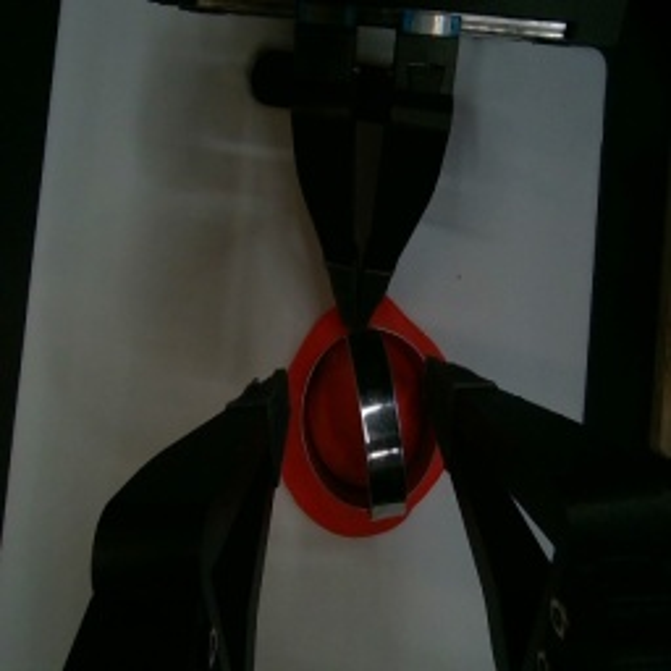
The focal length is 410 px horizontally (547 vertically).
| point column 121, row 127 z-depth (cm) | 19.7 |
| camera depth of point column 90, row 462 (cm) | 19.4 |
| depth to point column 570, row 360 (cm) | 19.7 |
| point column 465, row 114 depth value (cm) | 19.9 |
